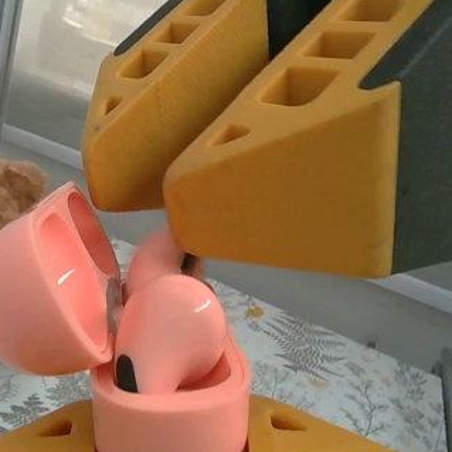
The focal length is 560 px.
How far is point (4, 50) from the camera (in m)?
0.840
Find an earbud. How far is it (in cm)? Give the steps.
Location: (173, 328)
Edges: (118, 333), (227, 333)
Apparent span = 227 - 118 = 109 px
Actual span ~ 1.4 cm
Distance from the camera = focal length * actual span / apparent span = 560 * 1.4 / 109 = 7.2 cm
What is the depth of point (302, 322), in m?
0.687
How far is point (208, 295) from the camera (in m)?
0.074
